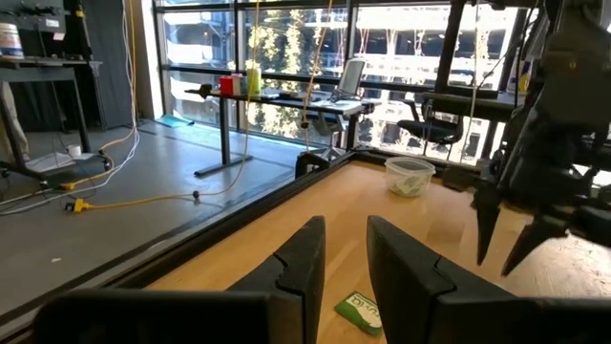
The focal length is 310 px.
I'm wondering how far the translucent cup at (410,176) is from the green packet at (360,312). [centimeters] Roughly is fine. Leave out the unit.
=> 34
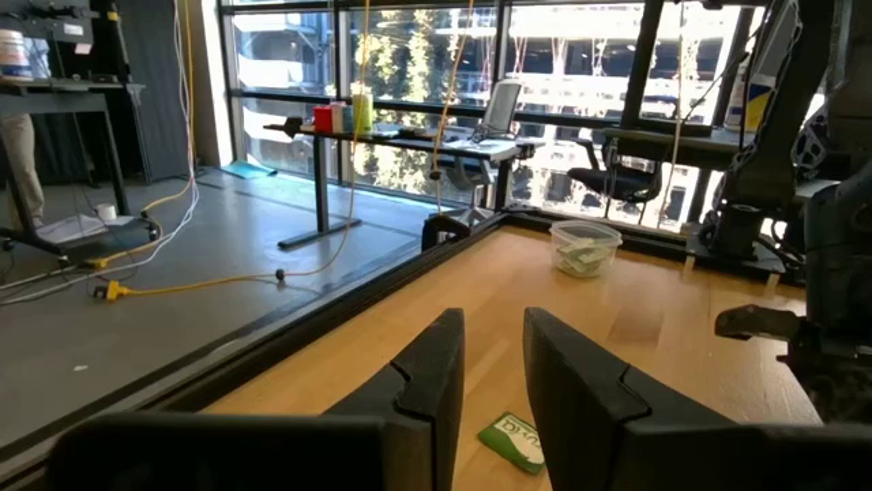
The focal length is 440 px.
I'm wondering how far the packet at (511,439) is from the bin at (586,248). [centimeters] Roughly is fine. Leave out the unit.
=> 34
